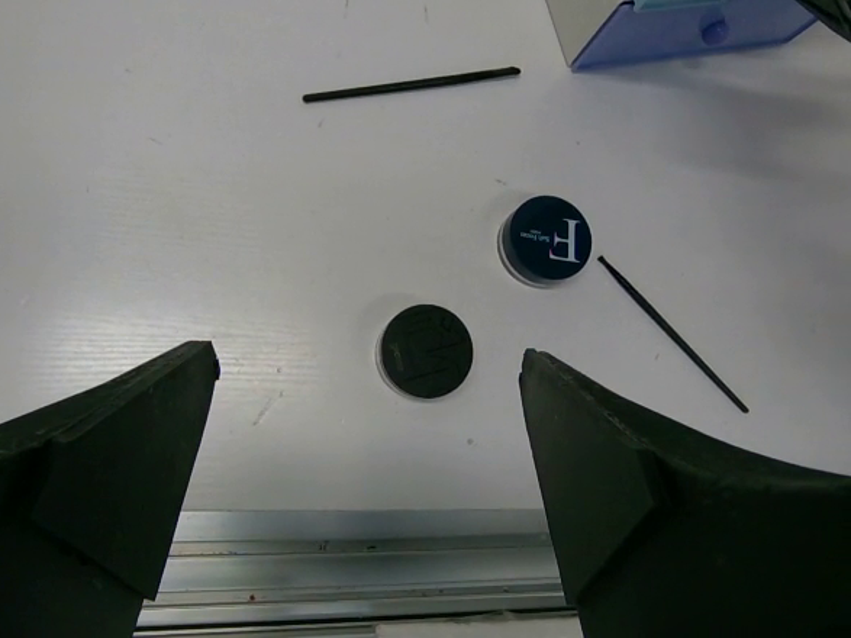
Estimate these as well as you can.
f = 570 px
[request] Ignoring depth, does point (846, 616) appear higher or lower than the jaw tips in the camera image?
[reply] Lower
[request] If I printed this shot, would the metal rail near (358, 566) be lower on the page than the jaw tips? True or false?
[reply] True
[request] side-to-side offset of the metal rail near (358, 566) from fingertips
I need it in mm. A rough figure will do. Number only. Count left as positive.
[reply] +13
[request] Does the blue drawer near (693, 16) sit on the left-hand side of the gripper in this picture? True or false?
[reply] False
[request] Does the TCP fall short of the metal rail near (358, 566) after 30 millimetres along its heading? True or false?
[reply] False
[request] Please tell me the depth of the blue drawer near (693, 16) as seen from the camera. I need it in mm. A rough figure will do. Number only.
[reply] 434
